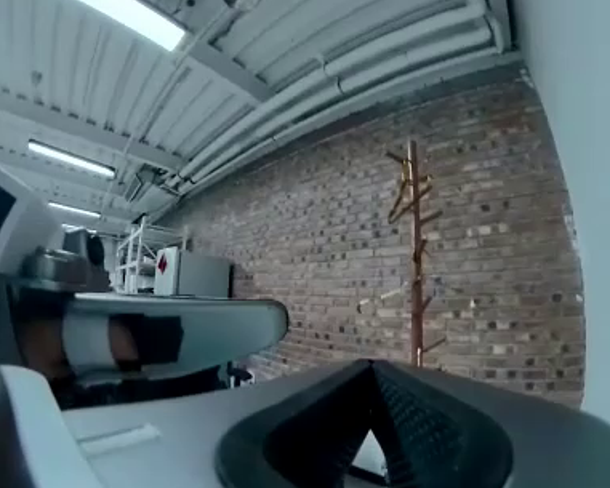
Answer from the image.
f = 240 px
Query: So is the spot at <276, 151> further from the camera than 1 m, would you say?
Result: yes
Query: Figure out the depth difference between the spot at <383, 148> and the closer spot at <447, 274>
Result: 0.4 m
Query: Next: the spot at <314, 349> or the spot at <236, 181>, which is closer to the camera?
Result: the spot at <314, 349>
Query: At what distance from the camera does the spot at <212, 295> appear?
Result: 2.2 m
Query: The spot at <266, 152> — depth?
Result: 2.3 m
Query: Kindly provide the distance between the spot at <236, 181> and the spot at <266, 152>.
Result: 0.5 m
